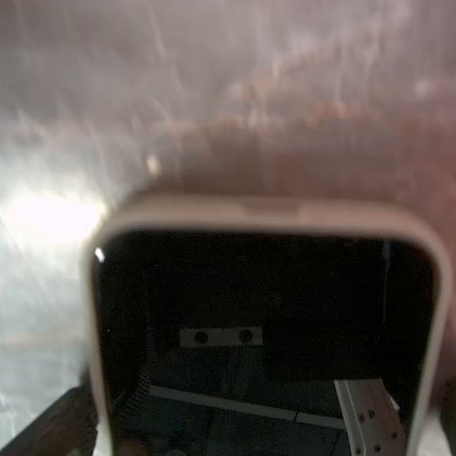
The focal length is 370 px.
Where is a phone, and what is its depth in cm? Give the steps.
Pixel: (270, 307)
Endpoints: (91, 365), (434, 365)
Apparent size = 434 - 91 = 343 px
True size ~ 7.7 cm
Depth = focal length * true size / apparent size = 370 * 7.7 / 343 = 8.3 cm
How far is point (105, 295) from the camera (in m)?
0.080
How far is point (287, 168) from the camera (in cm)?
7.6
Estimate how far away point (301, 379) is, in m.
0.086
